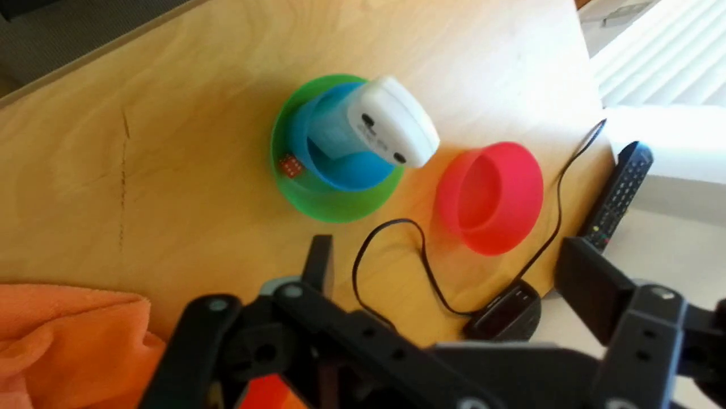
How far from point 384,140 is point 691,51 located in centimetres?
76.5

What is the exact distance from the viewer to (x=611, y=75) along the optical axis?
815mm

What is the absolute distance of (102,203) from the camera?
30.8 centimetres

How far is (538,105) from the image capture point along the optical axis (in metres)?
0.488

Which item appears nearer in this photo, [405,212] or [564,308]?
[405,212]

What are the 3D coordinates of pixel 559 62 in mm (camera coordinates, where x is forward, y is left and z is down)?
(489, -229, -168)

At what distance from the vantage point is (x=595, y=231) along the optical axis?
0.556 m

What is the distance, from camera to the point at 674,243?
1.780 ft

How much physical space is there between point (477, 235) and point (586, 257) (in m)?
0.339

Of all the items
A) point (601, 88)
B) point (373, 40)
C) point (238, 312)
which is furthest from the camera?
point (601, 88)

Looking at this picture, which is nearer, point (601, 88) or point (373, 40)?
point (373, 40)

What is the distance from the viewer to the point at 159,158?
0.319 m

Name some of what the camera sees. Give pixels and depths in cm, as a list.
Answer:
- pink bowl (510,199): 48.1 cm
- die (291,166): 34.9 cm

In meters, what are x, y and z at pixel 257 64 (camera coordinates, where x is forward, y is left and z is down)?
(0.337, 0.087, -0.115)

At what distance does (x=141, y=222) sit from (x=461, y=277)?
33.9 cm

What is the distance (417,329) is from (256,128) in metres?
0.285

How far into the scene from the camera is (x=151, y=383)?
82mm

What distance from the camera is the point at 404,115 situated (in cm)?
24.6
